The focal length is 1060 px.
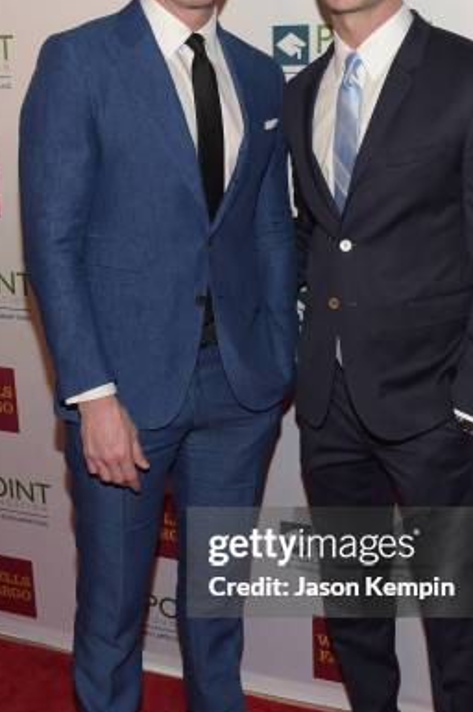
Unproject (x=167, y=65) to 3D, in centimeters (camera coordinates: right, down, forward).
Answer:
(-15, -62, 228)

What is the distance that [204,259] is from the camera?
2.33 metres

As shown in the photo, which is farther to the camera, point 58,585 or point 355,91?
point 58,585

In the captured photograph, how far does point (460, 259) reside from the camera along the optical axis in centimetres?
228

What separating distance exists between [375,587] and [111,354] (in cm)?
94

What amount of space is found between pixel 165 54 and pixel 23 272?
1.16 metres

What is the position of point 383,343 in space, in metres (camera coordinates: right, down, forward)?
(0.32, -0.03, 2.31)

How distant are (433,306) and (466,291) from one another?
85 mm

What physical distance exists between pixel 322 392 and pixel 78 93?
84 cm

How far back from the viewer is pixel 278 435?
2.96m

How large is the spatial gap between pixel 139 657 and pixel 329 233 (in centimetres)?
111

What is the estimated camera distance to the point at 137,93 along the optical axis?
2235mm

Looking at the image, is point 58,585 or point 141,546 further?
point 58,585

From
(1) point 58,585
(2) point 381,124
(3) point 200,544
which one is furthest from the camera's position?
(1) point 58,585

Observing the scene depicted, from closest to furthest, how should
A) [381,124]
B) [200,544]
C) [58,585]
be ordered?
1. [381,124]
2. [200,544]
3. [58,585]

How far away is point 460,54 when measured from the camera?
2210 mm

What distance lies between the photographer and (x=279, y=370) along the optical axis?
8.43ft

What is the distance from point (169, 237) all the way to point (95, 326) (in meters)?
0.25

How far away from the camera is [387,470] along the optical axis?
7.96 feet

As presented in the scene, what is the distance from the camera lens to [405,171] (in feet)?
7.21

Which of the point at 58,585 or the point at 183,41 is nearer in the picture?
the point at 183,41

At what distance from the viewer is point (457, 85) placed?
7.11 feet

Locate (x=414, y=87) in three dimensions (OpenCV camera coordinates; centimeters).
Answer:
(37, -56, 222)
